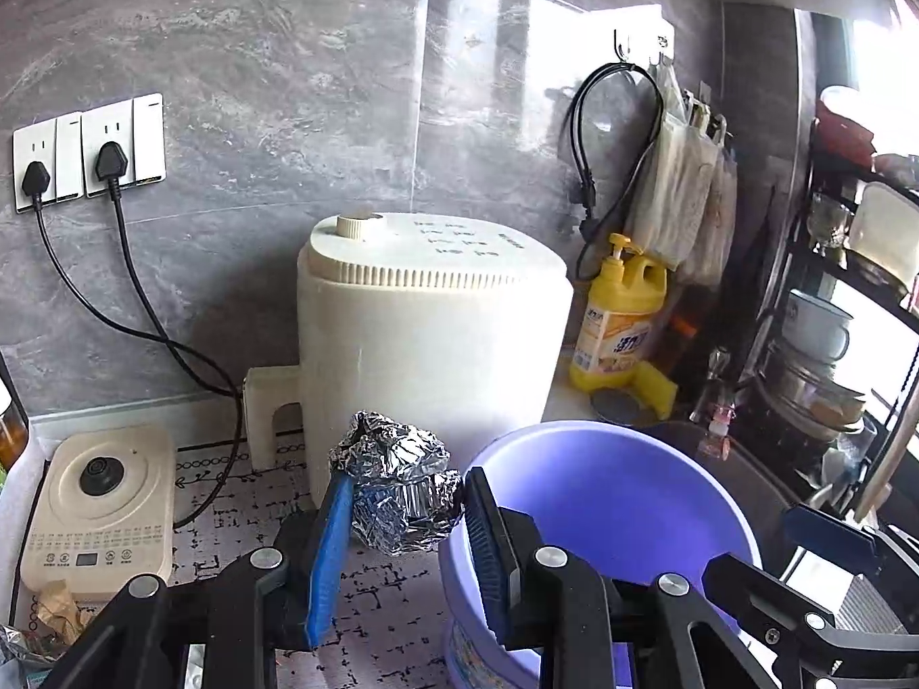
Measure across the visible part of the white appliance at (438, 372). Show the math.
Actual span ≈ 19.1 cm
Endpoints: (298, 337), (546, 399)
Apparent span = sqrt((546 - 298)^2 + (399 - 337)^2) = 256 px
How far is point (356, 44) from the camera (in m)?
0.315
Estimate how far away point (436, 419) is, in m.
0.280
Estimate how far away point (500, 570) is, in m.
0.077
